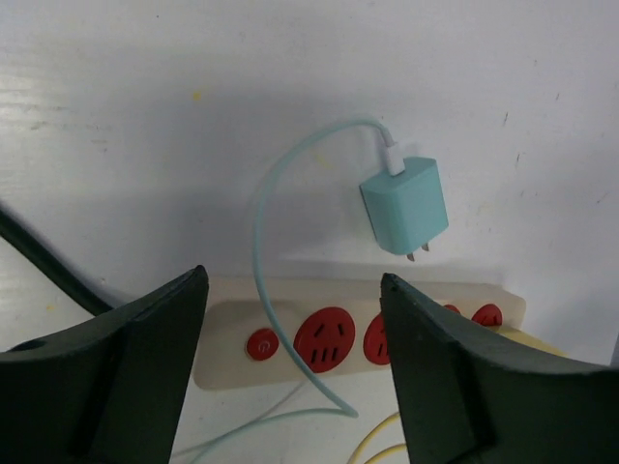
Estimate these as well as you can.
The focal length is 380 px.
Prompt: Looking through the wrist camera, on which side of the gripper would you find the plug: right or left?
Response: right

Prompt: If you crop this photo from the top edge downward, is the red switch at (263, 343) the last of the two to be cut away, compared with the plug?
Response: yes

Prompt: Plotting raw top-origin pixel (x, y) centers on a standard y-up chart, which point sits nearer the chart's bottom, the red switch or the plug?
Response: the plug

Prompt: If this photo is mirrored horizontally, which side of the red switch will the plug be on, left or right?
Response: left

